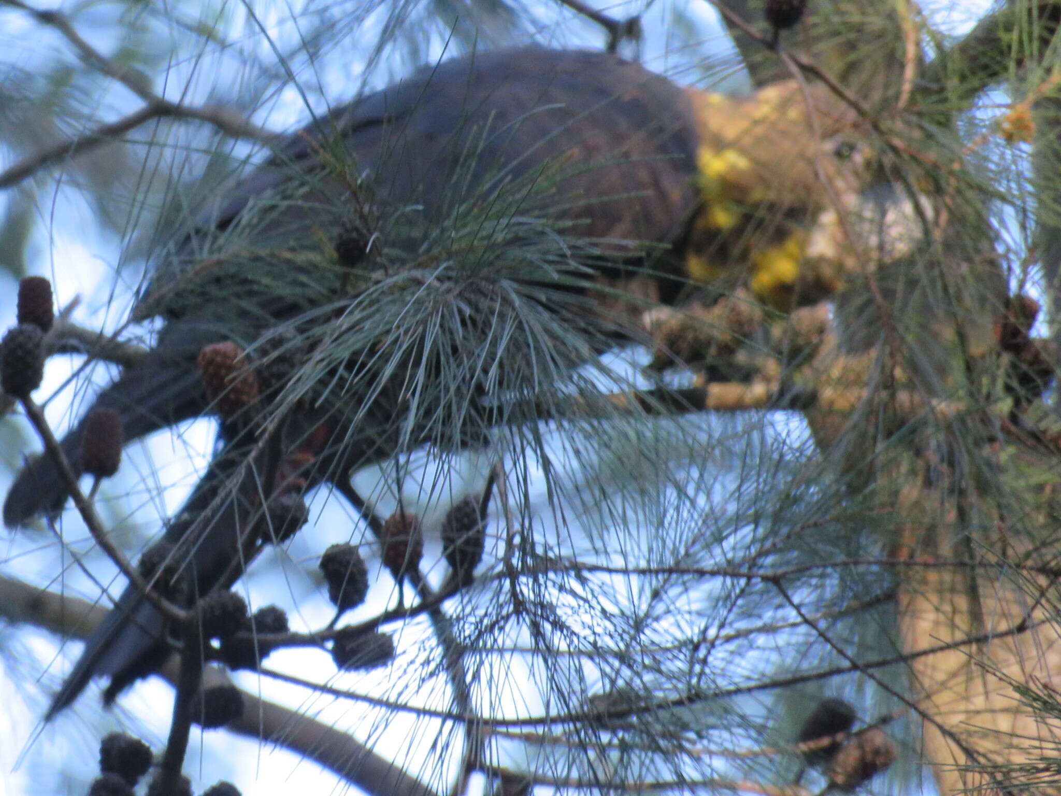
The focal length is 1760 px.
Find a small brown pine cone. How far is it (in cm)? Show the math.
Pixel: (464, 538)
Endpoints: (461, 585), (465, 497)
Apparent size = sqrt((465 - 461)^2 + (585 - 497)^2) = 88 px
True size ≈ 3.3 cm
Depth = focal length * true size / apparent size = 1760 * 3.3 / 88 = 66.0 cm
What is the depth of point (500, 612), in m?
0.632
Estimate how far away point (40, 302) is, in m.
0.654
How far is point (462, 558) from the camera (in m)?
0.659
